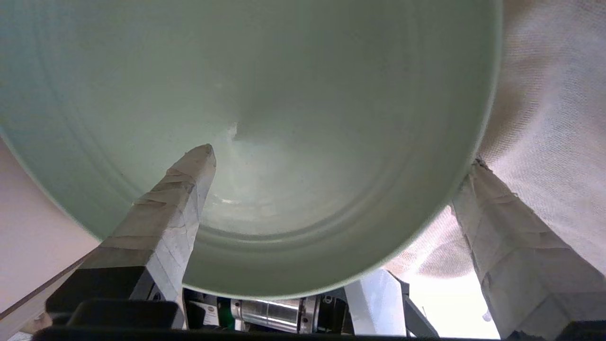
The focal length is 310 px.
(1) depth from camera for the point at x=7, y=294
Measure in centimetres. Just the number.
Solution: 24.7
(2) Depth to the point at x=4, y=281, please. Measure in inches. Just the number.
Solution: 10.2
